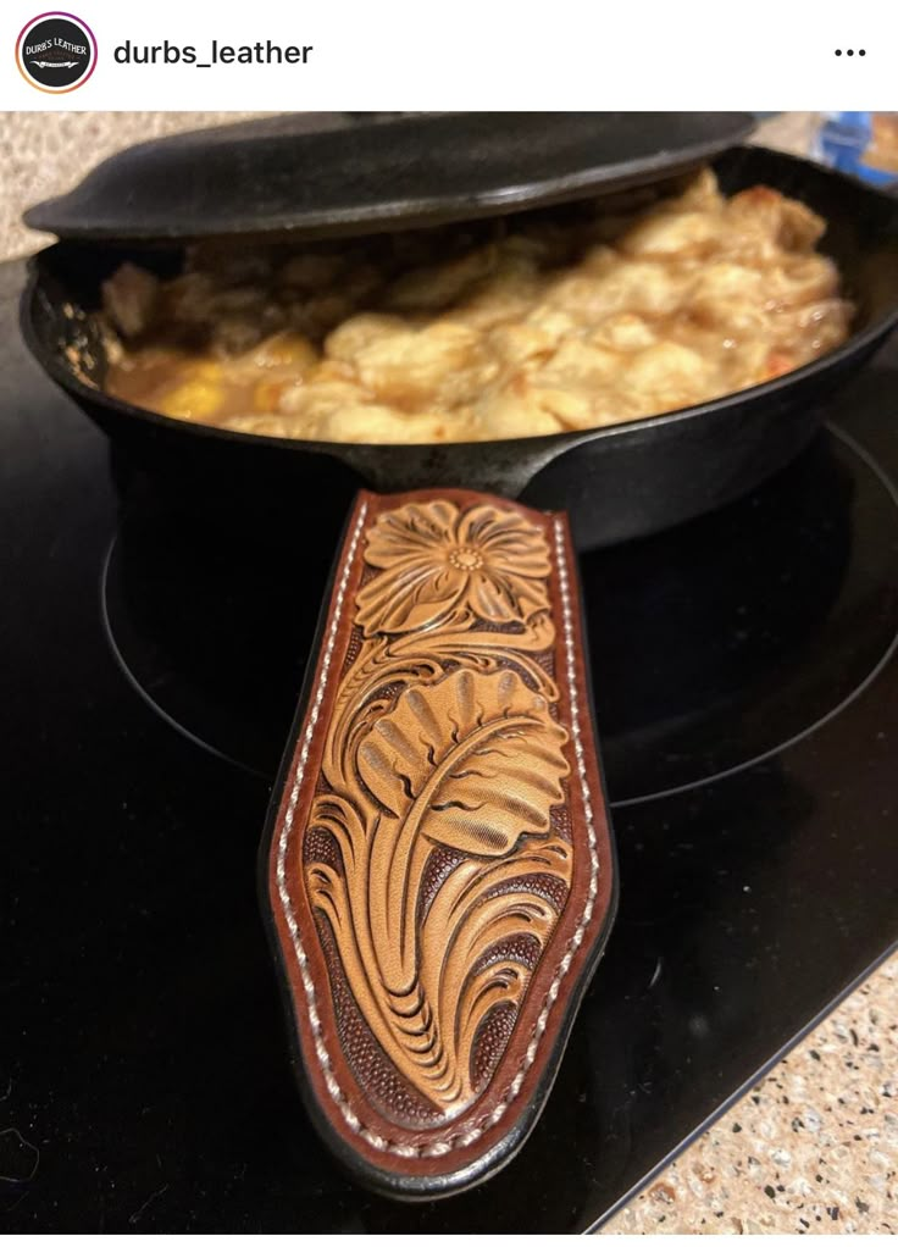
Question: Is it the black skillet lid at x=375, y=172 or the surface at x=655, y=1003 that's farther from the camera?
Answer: The black skillet lid at x=375, y=172

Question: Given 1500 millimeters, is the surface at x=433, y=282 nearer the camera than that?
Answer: Yes

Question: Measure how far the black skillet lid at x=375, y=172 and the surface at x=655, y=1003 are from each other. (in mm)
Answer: 296 millimeters

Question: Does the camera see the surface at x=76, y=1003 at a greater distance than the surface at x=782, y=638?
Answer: No

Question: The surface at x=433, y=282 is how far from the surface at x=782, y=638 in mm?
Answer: 224 millimeters

